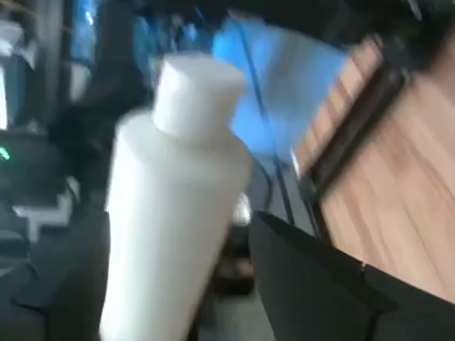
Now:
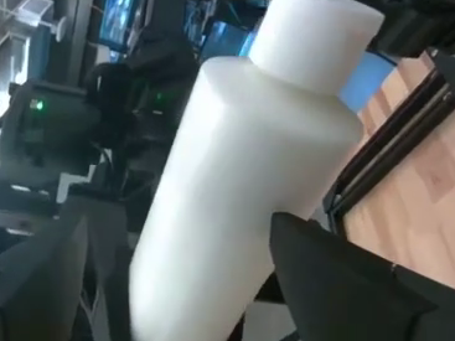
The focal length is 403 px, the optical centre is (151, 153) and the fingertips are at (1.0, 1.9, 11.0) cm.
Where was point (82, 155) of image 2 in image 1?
[50, 192]
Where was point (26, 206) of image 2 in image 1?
[1, 250]
